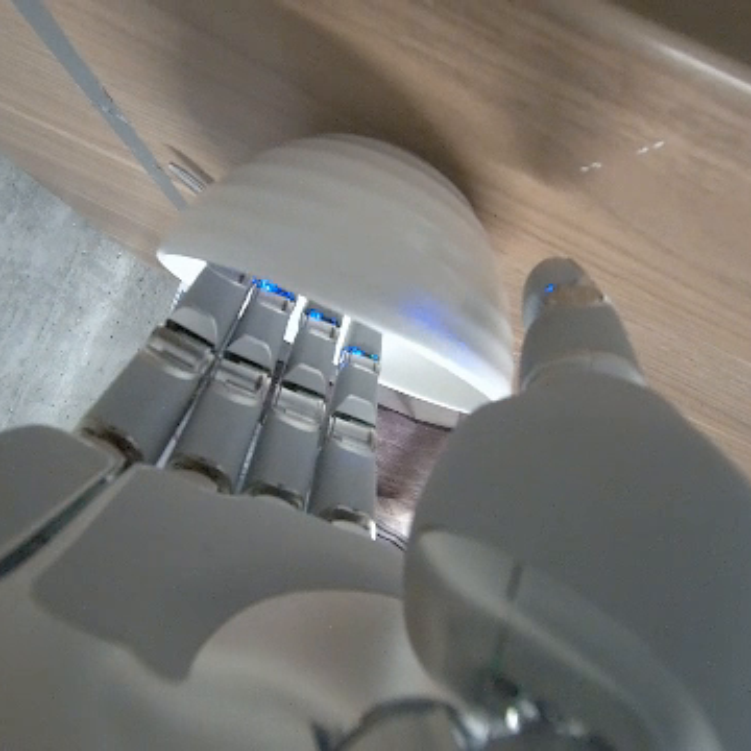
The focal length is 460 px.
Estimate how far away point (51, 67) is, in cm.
22.1
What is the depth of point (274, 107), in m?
0.170
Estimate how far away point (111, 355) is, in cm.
83.8
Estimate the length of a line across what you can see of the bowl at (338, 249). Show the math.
Physical span ≈ 9.4 cm
Edge pixels: (222, 179), (509, 327)
Apparent span = √((509 − 222)² + (327 − 179)²) = 323 px
